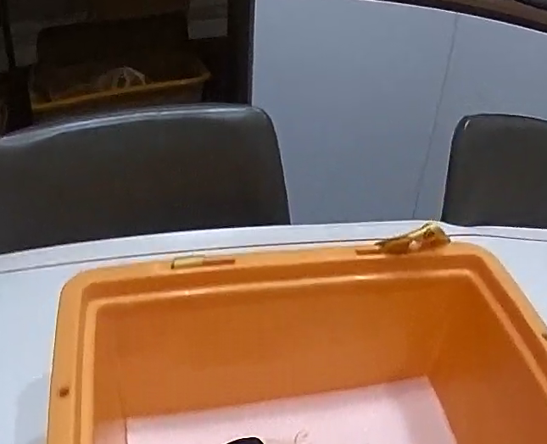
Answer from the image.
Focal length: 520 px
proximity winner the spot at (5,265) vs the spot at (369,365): the spot at (369,365)
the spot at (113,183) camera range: 24.3 inches
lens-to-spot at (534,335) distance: 11.6 inches
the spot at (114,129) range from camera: 24.0 inches
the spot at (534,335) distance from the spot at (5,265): 21.0 inches
